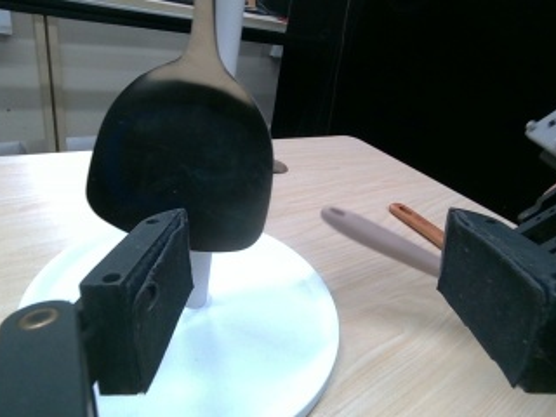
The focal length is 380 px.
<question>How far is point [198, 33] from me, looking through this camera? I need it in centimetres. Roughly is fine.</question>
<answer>15cm</answer>
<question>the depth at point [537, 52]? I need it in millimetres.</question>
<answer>1017mm</answer>
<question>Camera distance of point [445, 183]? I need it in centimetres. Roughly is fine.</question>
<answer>129cm</answer>
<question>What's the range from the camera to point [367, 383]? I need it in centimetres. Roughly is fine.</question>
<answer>25cm</answer>
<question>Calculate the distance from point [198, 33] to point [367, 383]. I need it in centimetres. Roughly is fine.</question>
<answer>23cm</answer>
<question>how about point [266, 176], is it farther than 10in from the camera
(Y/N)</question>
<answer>N</answer>
